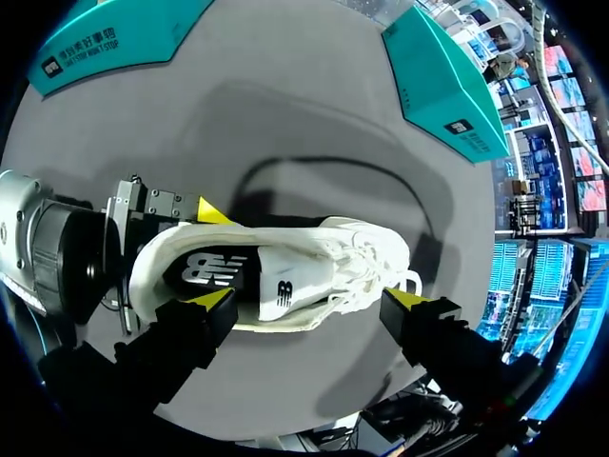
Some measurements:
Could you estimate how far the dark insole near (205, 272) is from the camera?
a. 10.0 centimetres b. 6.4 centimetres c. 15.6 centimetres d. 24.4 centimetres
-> c
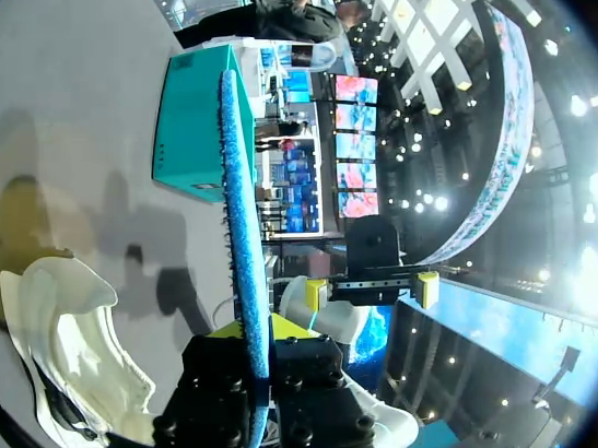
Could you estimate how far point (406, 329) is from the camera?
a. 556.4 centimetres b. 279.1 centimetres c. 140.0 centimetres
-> a
